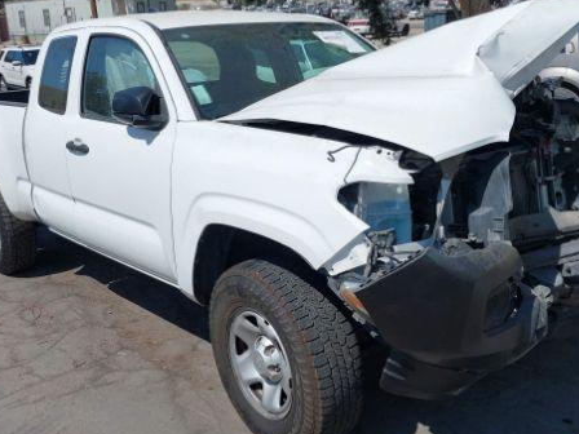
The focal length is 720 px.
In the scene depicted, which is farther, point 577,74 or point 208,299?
point 577,74

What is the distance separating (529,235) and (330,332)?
3.73 feet

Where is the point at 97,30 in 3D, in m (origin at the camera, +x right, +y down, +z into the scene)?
(-1.21, -1.17, 4.51)

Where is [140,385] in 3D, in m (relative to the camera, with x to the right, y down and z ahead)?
(-0.84, 0.94, 4.08)

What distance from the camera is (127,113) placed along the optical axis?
144 inches

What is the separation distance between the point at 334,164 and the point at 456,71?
852 mm

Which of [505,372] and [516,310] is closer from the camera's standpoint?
[516,310]

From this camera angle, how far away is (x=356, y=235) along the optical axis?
2.75 meters

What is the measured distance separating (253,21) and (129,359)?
2251mm

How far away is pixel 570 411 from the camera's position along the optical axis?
3602mm

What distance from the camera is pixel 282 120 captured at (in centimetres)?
344

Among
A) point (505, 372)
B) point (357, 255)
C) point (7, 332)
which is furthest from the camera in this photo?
point (7, 332)

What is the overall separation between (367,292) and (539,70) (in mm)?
1457

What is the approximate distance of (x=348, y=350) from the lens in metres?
3.01

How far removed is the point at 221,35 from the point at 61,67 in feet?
4.02

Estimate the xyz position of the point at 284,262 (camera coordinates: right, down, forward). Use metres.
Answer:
(-0.02, 0.21, 3.32)

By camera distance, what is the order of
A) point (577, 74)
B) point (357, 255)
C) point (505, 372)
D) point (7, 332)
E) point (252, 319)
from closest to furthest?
point (357, 255) < point (252, 319) < point (505, 372) < point (7, 332) < point (577, 74)

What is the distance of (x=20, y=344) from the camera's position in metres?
4.69

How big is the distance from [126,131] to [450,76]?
1.83m

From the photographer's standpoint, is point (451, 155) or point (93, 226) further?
point (93, 226)

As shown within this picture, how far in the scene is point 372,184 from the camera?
2859 millimetres

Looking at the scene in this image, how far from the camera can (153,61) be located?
3.97 m

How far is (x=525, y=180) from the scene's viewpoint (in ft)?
12.0
